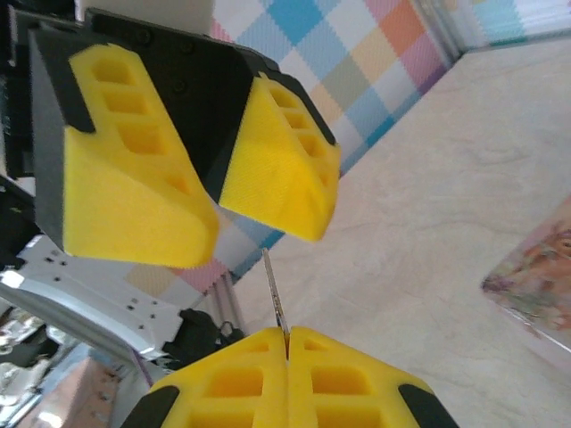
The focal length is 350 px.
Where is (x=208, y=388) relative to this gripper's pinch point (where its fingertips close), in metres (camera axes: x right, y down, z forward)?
(-0.016, -0.002, -0.026)

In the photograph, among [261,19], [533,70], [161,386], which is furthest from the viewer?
[261,19]

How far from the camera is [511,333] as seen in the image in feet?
1.07

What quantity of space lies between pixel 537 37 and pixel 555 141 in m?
0.33

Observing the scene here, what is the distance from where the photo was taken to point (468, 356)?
33.7 cm

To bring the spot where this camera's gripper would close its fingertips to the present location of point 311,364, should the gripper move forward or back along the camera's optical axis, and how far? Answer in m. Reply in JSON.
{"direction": "back", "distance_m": 0.021}

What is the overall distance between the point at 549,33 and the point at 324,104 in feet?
1.36

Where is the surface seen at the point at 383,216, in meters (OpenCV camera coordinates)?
(0.165, 0.002, 0.569)

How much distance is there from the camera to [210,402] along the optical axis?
60mm

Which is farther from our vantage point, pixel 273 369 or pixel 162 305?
pixel 162 305

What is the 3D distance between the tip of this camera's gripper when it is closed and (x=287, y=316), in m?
0.48

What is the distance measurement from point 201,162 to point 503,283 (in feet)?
0.81

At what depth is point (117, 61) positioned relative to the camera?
0.10m

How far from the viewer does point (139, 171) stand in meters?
0.08

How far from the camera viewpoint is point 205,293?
0.81 metres

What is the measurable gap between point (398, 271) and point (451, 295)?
3.31 inches

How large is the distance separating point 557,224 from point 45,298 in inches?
28.25

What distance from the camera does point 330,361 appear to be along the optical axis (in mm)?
73

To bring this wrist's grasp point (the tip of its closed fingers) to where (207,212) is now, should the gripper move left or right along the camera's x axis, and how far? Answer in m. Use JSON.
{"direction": "left", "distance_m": 0.018}

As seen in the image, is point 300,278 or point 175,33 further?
point 300,278

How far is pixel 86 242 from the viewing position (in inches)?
3.29

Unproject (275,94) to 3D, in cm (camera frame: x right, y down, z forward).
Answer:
(-0.2, -4.6, 13.3)

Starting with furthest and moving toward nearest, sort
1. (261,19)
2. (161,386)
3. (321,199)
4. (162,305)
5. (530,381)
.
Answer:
1. (261,19)
2. (162,305)
3. (530,381)
4. (321,199)
5. (161,386)

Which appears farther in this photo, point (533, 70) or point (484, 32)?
point (484, 32)

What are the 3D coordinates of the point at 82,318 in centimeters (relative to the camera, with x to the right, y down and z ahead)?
(-36.8, 19.2, 64.4)

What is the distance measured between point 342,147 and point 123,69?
0.75 m

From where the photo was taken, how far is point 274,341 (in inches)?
3.25
